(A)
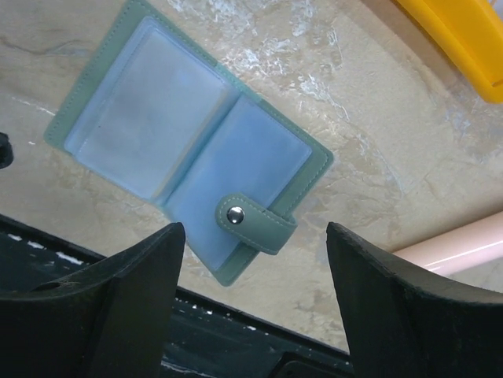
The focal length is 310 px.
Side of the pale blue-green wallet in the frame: left.
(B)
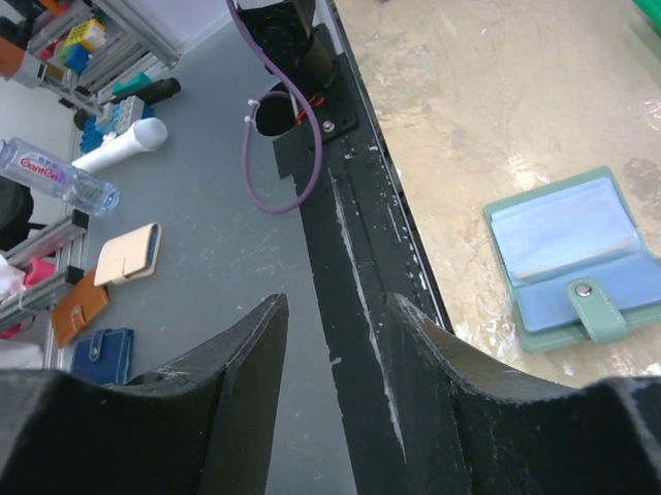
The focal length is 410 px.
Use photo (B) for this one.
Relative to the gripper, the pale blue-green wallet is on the right.
